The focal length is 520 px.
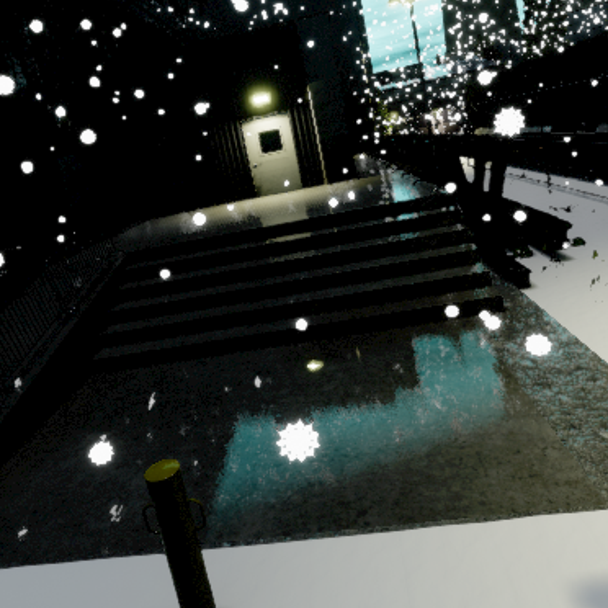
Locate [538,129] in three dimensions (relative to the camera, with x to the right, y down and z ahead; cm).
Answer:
(860, -650, 1903)

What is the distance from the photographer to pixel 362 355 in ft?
24.1

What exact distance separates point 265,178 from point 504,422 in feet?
41.3

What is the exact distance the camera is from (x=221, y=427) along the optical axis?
6.20 metres

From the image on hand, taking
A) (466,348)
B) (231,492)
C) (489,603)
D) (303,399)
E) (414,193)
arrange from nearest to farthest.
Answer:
(489,603)
(231,492)
(303,399)
(466,348)
(414,193)

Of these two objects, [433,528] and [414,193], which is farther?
[414,193]

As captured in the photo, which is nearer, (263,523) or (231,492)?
(263,523)

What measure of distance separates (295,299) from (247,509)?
4329 mm

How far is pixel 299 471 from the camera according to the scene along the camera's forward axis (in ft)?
16.9

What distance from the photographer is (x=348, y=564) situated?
3938 mm

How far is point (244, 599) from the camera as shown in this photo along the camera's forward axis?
12.5 ft

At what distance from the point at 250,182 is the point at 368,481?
42.5 ft

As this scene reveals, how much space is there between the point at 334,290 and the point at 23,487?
202 inches

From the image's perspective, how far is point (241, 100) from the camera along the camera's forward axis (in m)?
15.6

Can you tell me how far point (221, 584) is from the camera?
397 centimetres

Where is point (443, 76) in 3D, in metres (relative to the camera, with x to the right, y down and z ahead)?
(18.96, -31.26, 68.64)

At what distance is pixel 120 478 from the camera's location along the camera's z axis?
5.60m

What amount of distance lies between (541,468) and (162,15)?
25.6 m

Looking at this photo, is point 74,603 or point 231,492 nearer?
point 74,603

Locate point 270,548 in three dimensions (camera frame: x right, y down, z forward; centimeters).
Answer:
(-27, 179, 421)

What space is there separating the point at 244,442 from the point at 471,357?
295 centimetres

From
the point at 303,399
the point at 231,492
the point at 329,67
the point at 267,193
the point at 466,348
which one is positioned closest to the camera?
the point at 231,492

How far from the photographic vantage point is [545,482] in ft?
14.6
